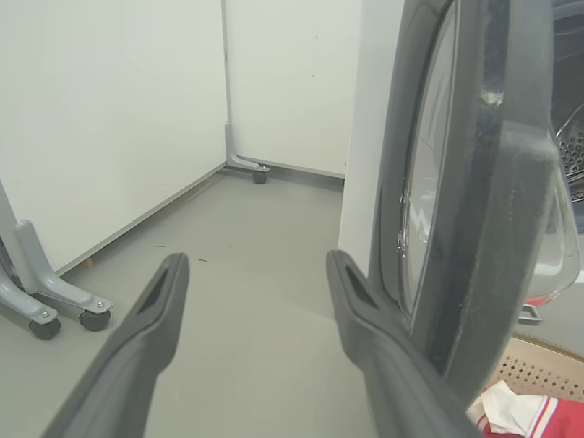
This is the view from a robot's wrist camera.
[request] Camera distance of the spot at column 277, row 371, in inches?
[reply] around 24.9 in
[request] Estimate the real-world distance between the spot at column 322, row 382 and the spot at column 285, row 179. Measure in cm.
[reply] around 83.7 cm
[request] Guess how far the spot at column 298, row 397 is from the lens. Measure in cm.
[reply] around 59.8 cm
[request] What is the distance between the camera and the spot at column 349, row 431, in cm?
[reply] around 56.7 cm
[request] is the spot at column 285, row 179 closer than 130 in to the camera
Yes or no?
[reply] yes
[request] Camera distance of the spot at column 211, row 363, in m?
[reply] around 0.620 m
